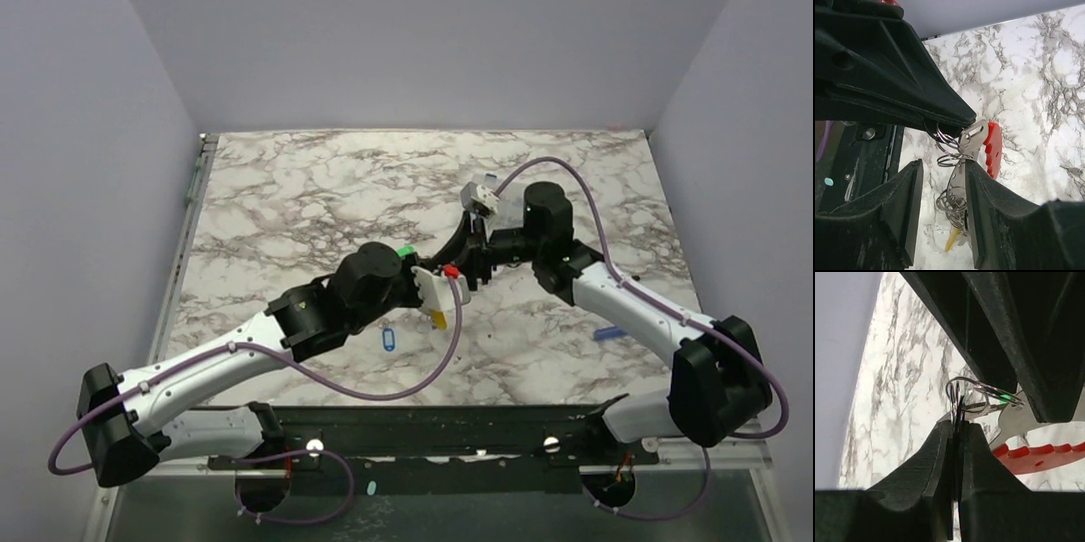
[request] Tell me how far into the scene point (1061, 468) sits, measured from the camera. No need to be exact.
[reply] roughly 37 cm
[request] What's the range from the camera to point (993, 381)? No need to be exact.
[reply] roughly 15 cm
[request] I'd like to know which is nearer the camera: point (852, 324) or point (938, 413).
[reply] point (938, 413)
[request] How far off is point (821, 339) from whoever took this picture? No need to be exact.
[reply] roughly 65 cm
